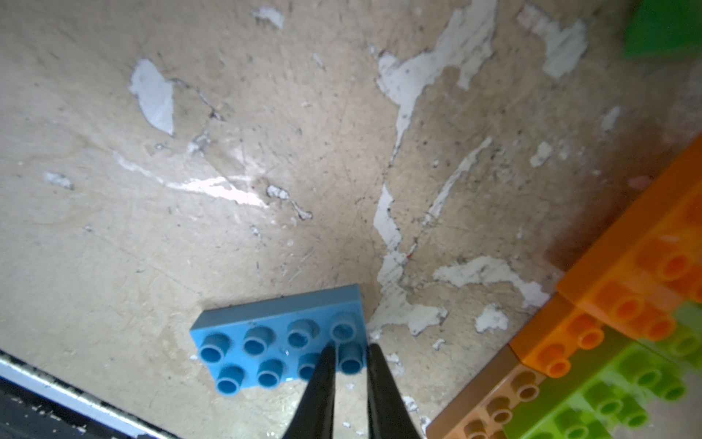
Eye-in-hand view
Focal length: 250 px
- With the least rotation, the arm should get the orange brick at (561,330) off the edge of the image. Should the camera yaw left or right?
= left
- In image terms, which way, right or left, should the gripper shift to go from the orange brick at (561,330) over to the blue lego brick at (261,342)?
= left
